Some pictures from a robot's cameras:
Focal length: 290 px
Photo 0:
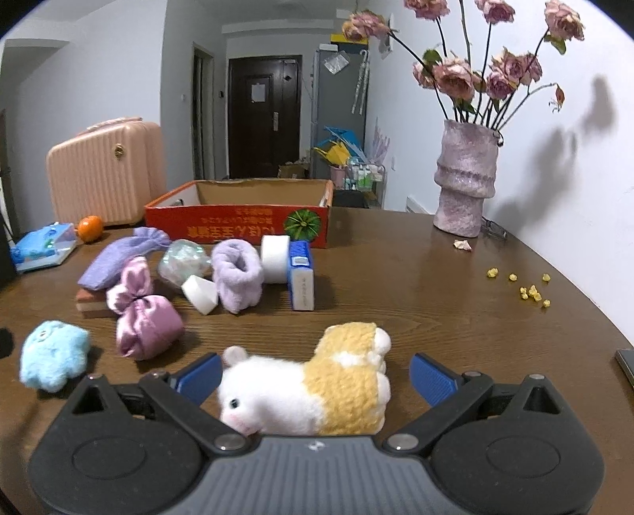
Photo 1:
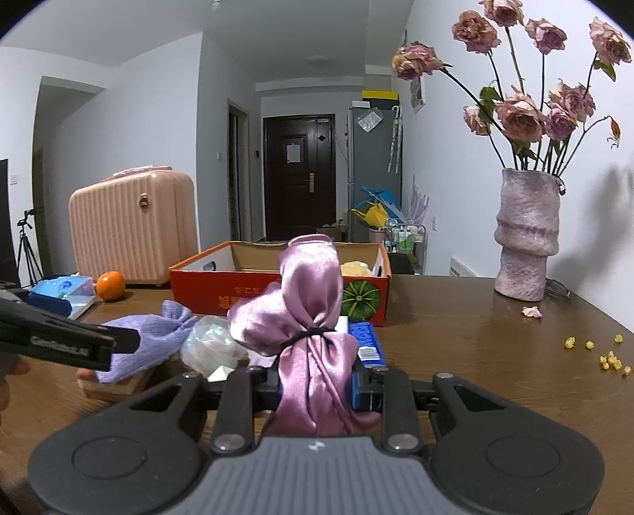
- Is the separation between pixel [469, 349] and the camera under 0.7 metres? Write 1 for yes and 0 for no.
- 1
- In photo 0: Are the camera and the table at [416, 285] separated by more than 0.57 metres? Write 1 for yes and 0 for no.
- 0
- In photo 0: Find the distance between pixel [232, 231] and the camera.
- From the lens, pixel [232, 231] is about 0.46 metres away.
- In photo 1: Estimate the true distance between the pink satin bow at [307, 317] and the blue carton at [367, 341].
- As the crow flies, the pink satin bow at [307, 317] to the blue carton at [367, 341] is 0.14 metres.
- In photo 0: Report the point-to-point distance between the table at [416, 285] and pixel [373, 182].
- Measured point to point, the table at [416, 285] and pixel [373, 182] are 1.77 metres apart.
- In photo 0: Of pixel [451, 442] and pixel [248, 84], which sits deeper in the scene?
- Between pixel [451, 442] and pixel [248, 84], the object deeper in the scene is pixel [248, 84].
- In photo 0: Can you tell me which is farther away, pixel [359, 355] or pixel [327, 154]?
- When pixel [359, 355] and pixel [327, 154] are compared by camera distance, the farther is pixel [327, 154].
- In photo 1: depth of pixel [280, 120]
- The distance between the lens and pixel [280, 120] is 4.26 metres.
